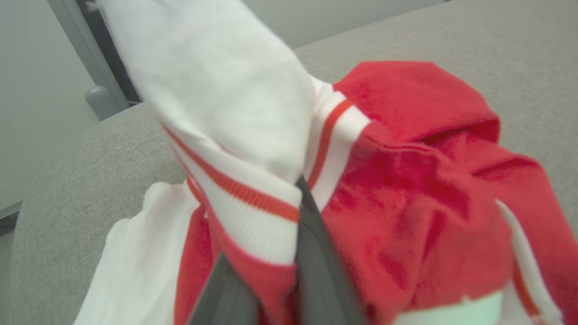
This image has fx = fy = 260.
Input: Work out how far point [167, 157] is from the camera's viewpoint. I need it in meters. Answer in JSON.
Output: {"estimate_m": 0.171}
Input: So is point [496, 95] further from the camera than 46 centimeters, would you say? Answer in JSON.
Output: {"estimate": false}
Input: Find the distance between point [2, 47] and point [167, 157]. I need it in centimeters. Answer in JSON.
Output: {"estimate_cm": 37.0}
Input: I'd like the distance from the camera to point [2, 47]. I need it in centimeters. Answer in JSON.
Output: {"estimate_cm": 31.1}
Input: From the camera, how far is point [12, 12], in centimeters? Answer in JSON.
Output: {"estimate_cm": 29.7}
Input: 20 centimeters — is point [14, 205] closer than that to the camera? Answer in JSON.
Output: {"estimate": false}
